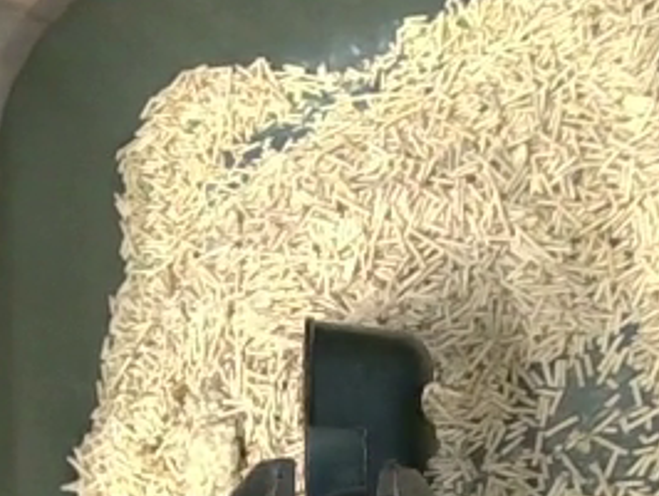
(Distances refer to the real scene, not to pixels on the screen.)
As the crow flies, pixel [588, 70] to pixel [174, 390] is 149 mm.
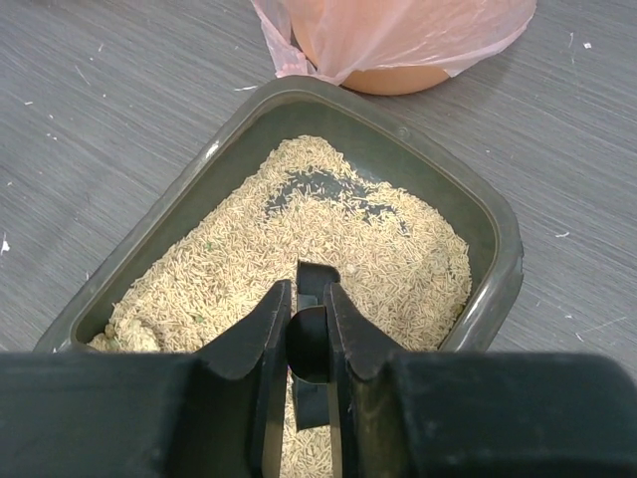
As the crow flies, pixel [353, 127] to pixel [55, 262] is 313 mm.
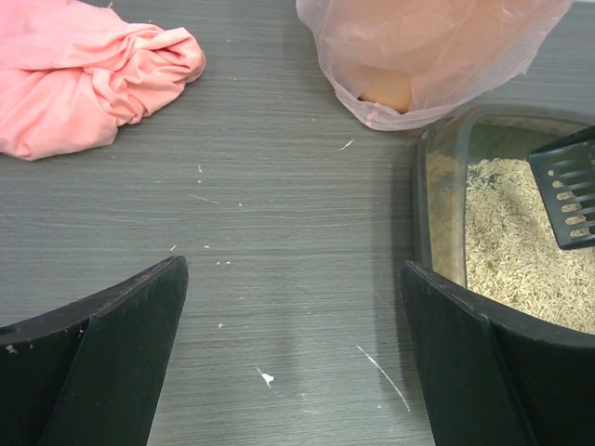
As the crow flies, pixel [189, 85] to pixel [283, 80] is 124 mm.
